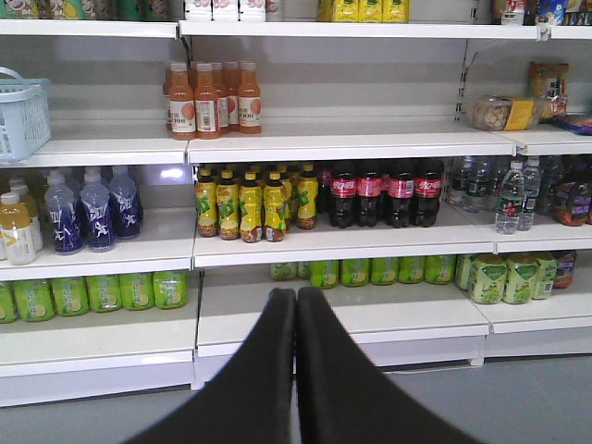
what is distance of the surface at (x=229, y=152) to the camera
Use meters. Estimated at 1.156 meters.
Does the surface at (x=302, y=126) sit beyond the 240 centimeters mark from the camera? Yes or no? no
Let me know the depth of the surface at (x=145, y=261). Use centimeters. Depth: 123.5 centimeters.
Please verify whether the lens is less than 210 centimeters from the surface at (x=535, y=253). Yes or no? yes
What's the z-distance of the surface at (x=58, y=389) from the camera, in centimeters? About 128.3 centimeters from the camera.
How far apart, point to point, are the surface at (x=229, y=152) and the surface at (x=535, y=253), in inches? About 40.8 inches, straight-line.
